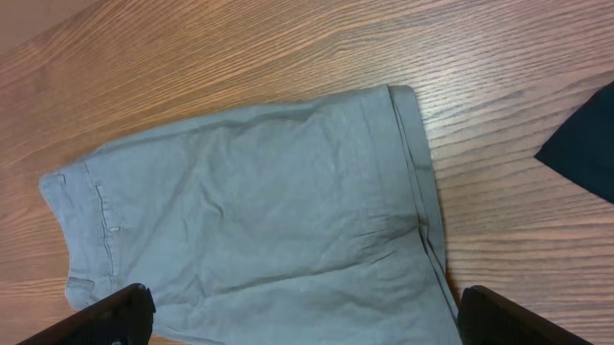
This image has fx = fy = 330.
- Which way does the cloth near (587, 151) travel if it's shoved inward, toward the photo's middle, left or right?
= left
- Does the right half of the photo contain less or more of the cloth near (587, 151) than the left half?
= more
